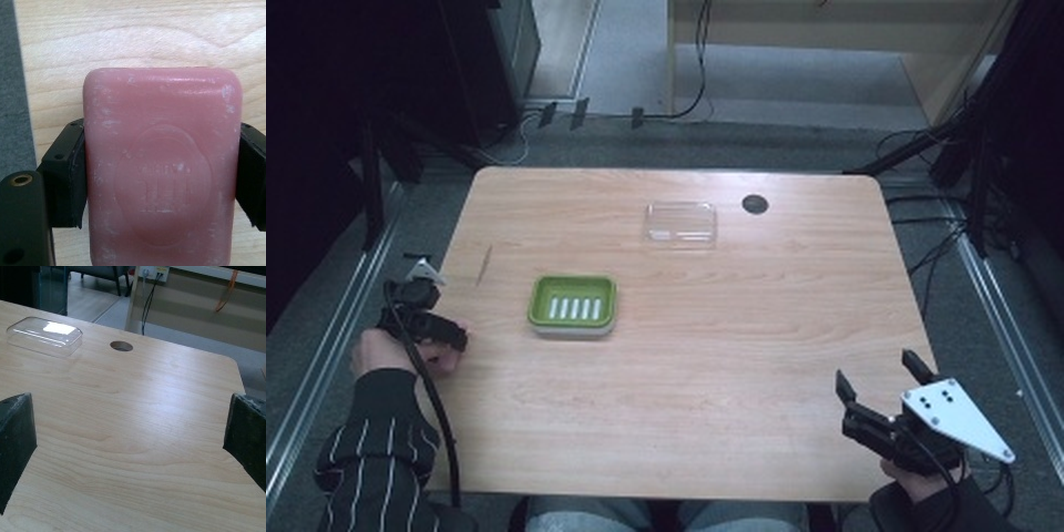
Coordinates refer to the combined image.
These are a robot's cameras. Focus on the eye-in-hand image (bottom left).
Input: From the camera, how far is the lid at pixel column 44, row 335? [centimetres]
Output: 43.9
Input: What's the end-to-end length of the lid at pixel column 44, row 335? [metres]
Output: 0.132
